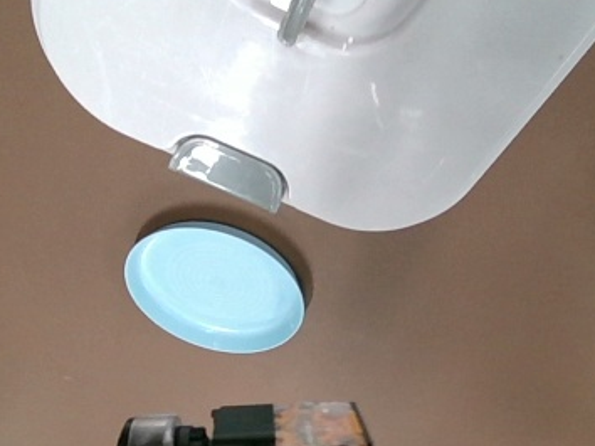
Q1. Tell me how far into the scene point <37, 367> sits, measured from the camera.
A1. 85.9 cm

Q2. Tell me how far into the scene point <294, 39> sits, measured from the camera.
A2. 28.5 cm

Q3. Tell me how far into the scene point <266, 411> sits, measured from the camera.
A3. 33.2 cm

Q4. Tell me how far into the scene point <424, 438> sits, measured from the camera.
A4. 80.4 cm

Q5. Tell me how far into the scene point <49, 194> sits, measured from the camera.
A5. 62.7 cm

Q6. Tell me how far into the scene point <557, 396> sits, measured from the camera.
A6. 69.4 cm

